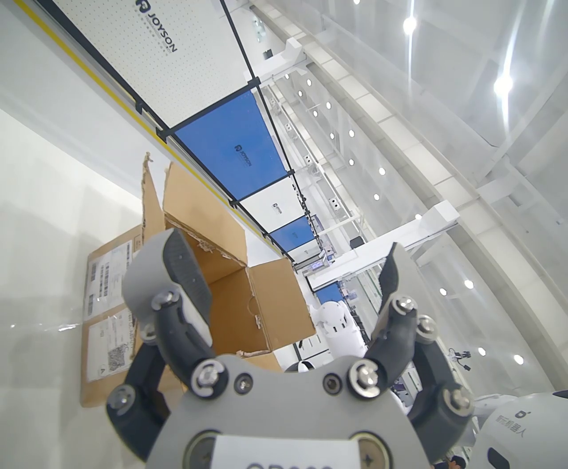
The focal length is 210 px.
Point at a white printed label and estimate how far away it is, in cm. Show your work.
Position in the image: (111, 337)
Opposite edges: (109, 375), (111, 316)
Size in pixels = √((111 − 109)² + (375 − 316)²) = 59 px
Real size ≈ 7.4 cm
Depth = focal length × real size / size in pixels = 210 × 7.4 / 59 = 26.3 cm
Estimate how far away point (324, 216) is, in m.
6.859
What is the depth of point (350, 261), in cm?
574.7
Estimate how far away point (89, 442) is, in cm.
23.5
